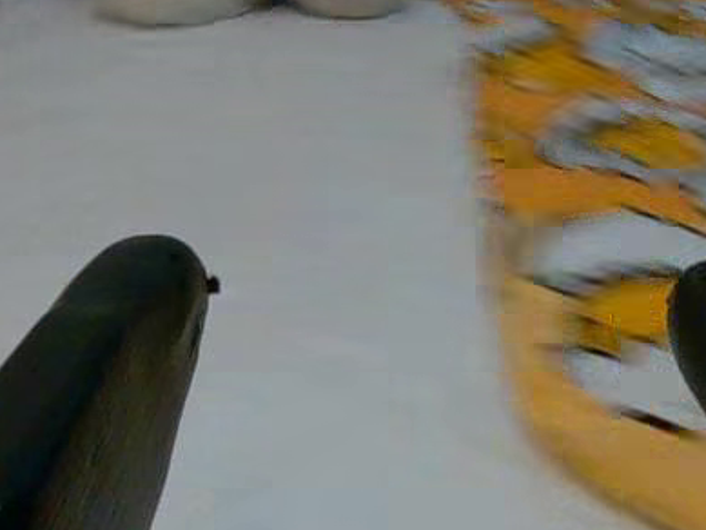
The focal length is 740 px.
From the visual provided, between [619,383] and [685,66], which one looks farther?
[685,66]

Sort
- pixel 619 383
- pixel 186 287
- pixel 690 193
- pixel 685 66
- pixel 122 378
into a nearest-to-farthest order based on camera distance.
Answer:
pixel 122 378 < pixel 186 287 < pixel 619 383 < pixel 690 193 < pixel 685 66

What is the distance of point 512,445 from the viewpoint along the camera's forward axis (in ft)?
1.184

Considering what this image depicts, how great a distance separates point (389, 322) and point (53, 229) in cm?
27.9

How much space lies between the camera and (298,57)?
35.39 inches

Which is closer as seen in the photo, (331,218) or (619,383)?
(619,383)

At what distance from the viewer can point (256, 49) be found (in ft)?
3.053

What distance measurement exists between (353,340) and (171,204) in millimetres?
233

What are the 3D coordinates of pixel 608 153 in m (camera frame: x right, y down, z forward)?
(0.220, -0.096, 0.621)

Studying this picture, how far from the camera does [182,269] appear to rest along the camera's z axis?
9.8cm

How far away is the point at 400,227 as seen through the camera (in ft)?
1.789

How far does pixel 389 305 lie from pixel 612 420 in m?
0.157

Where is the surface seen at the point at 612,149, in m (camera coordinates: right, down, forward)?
(0.226, -0.100, 0.628)

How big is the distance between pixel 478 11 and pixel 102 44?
1.714 ft

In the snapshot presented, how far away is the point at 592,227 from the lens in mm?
515

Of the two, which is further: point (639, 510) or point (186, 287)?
point (639, 510)

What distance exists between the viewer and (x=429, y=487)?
13.52 inches

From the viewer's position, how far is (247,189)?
0.610 m

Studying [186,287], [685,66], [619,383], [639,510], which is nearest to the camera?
[186,287]

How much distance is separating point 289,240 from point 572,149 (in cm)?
27.0

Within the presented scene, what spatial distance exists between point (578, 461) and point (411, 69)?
1.983 ft

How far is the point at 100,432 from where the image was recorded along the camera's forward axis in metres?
0.069

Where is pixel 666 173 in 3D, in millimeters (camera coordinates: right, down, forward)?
(256, -75, 587)
